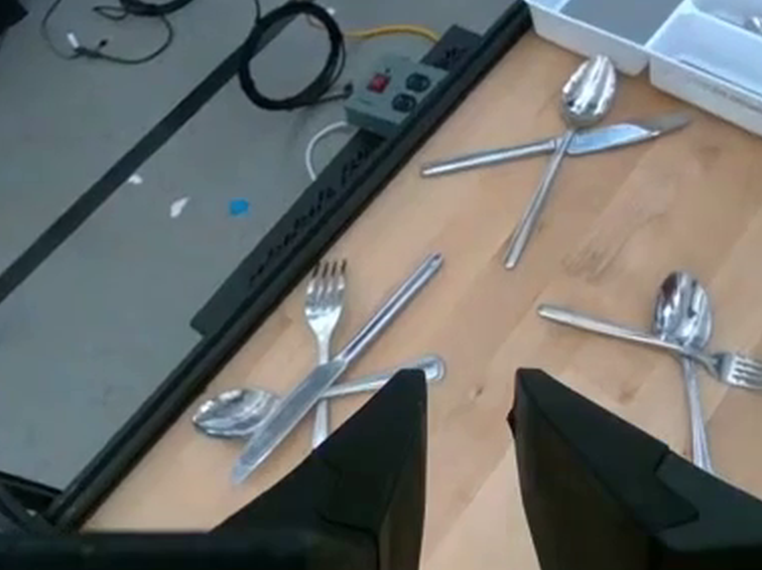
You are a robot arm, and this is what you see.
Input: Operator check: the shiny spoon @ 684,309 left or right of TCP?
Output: Going by the photo, right.
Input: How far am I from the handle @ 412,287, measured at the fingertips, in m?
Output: Around 0.395 meters, I'd say.
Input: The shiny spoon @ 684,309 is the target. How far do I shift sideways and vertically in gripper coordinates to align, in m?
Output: Move the gripper 0.174 meters right and 0.107 meters down.
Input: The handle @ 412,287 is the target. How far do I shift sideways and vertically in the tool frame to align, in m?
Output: To line the gripper up with the handle @ 412,287 in its own frame, it should move 0.013 meters left and 0.113 meters down.
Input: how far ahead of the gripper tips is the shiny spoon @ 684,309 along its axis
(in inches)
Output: 12.6 inches from the fingertips.
